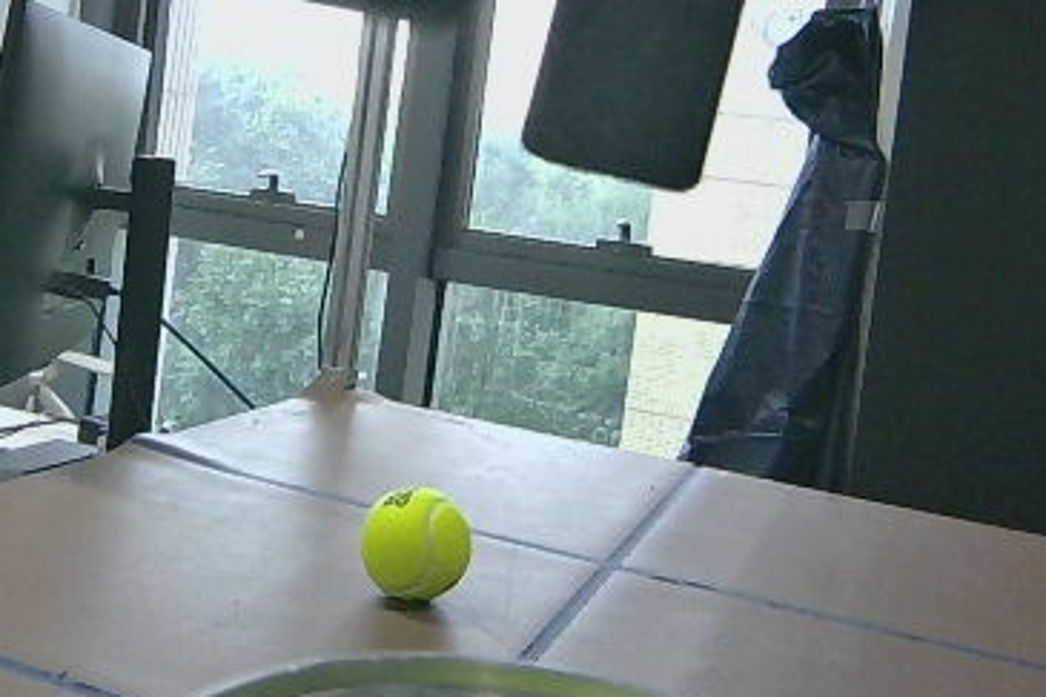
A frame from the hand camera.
<question>What would you say the width of the Wilson ball at pixel 414,534 is? Answer in a sentence.</question>
<answer>The physical width of the Wilson ball at pixel 414,534 comes out to 64mm.</answer>
